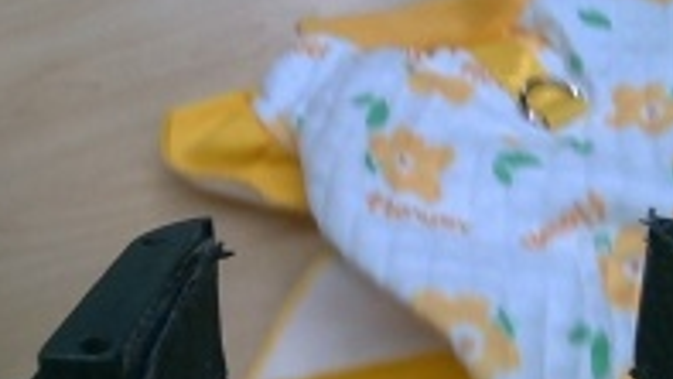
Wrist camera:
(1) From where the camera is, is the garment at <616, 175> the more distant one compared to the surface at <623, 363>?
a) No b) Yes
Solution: b) Yes
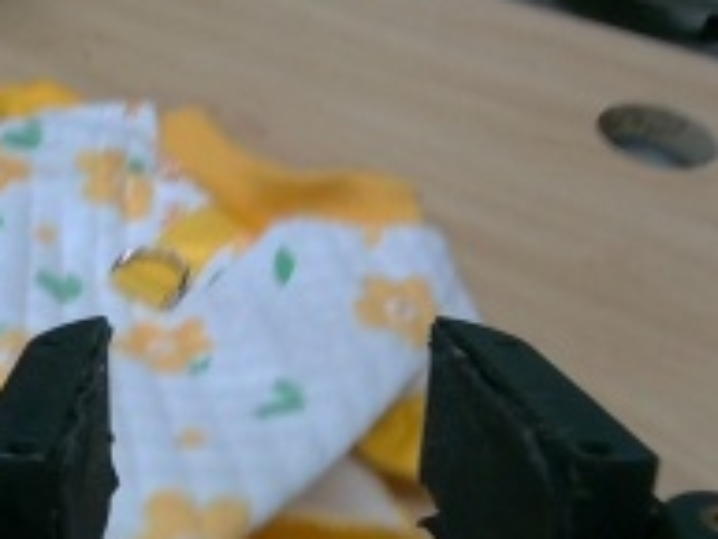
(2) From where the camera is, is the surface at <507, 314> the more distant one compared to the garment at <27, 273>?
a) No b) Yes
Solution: b) Yes
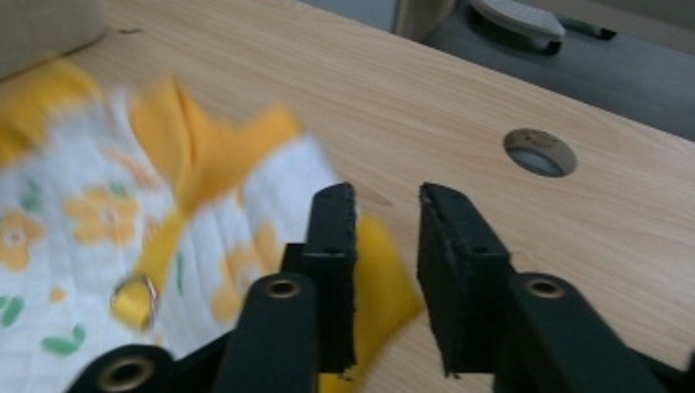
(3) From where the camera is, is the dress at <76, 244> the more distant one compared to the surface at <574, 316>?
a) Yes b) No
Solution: a) Yes
